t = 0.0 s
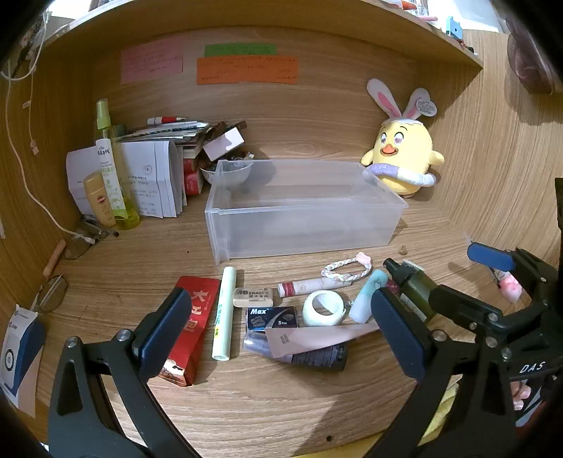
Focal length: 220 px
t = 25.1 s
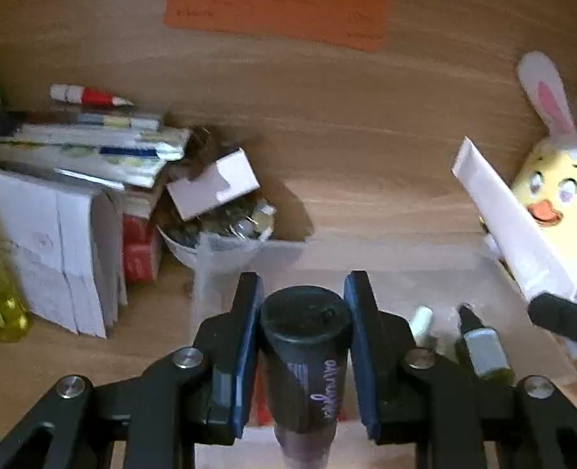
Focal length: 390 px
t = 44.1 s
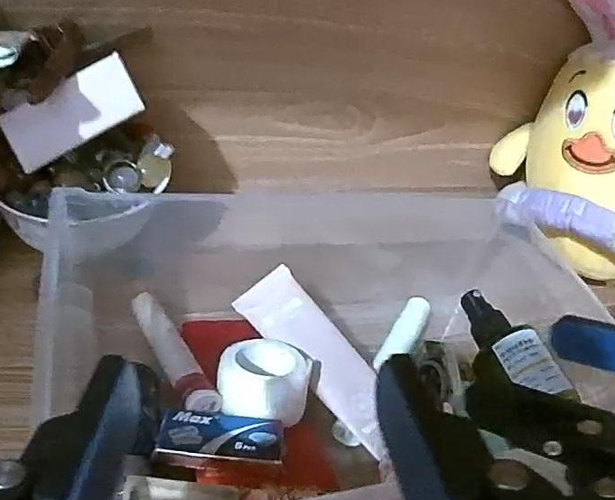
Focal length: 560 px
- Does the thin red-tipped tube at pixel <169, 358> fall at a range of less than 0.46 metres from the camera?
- yes
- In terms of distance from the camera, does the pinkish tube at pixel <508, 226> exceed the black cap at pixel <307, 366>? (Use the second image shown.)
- yes
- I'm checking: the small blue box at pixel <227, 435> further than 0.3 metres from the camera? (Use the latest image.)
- no
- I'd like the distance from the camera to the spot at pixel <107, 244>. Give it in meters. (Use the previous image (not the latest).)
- In camera coordinates, the spot at pixel <107, 244> has a depth of 0.269 metres.
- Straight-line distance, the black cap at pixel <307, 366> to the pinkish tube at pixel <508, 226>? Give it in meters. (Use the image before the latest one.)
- The distance of the black cap at pixel <307, 366> from the pinkish tube at pixel <508, 226> is about 0.160 metres.
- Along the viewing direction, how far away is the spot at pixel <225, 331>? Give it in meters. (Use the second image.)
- In camera coordinates, the spot at pixel <225, 331> has a depth of 0.092 metres.
